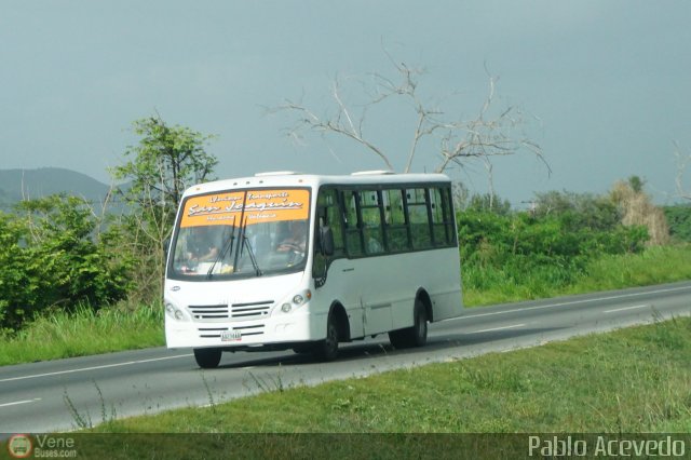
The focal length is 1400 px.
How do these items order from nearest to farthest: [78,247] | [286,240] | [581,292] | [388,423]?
[388,423] < [286,240] < [78,247] < [581,292]

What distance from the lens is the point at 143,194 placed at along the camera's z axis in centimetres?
3534

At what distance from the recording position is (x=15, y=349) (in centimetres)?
2462

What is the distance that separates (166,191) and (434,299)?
39.7 ft

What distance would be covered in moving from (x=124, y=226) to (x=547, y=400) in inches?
785

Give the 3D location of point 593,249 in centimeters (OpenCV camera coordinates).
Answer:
(896, 72, 5050)

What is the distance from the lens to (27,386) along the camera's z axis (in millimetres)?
18531

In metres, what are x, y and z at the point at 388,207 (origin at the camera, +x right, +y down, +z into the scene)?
(0.68, -0.36, 22.41)

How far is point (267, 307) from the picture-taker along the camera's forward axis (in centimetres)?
1895

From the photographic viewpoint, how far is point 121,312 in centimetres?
2880

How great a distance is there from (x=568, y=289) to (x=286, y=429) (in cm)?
3051

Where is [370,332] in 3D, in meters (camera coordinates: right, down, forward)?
(0.38, 1.54, 21.05)

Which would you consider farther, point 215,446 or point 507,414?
point 507,414

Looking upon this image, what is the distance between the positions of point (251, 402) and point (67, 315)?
52.7 feet

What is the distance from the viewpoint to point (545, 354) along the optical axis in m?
19.4

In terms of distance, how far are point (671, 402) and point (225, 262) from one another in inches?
270

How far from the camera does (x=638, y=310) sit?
30.4m

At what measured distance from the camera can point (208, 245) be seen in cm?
1967

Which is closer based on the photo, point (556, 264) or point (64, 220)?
point (64, 220)

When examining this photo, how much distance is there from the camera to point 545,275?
138 ft

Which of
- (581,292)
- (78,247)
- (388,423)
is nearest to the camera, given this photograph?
(388,423)

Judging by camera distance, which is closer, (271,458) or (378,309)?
(271,458)

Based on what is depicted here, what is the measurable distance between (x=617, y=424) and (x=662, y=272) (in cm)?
3539
